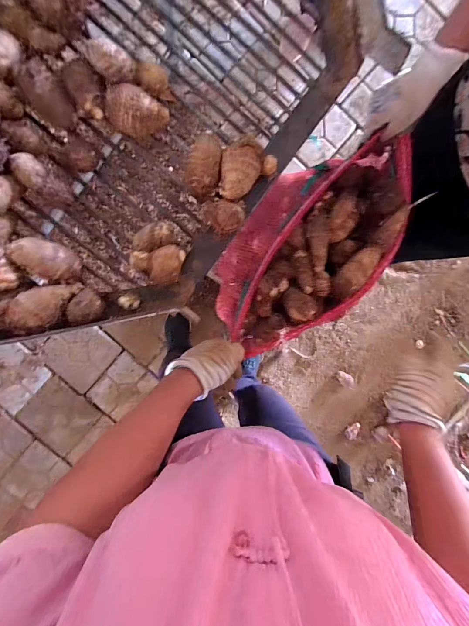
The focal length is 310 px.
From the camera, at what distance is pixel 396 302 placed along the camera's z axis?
1318 millimetres

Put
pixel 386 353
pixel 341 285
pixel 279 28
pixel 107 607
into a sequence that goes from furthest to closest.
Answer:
1. pixel 386 353
2. pixel 341 285
3. pixel 279 28
4. pixel 107 607

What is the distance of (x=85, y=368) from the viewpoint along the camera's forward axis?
1231 mm

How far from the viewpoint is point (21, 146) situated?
13.75 inches

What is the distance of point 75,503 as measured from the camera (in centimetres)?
30.2

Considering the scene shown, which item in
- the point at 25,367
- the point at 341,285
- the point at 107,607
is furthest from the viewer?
the point at 25,367

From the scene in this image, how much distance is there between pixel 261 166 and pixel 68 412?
127.8 cm

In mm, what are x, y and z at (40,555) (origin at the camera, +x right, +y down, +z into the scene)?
(-149, 185, 235)

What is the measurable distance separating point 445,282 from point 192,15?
137.5 cm

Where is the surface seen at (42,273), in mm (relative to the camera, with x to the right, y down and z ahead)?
(-219, -45, 349)

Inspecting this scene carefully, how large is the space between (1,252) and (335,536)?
42.4cm

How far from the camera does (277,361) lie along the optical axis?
4.193 ft

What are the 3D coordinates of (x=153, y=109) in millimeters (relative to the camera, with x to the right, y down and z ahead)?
(-91, -230, 347)

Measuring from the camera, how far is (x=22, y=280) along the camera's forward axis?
1.190 ft

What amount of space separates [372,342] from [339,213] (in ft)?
3.27

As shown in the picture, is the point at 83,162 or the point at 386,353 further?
the point at 386,353

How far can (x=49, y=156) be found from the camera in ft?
1.18

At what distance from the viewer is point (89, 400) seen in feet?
4.11

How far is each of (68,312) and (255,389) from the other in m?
0.58

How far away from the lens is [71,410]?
1.25m

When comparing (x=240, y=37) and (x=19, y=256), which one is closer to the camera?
(x=19, y=256)

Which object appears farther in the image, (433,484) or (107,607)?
(433,484)

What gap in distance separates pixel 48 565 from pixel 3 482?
1443 mm
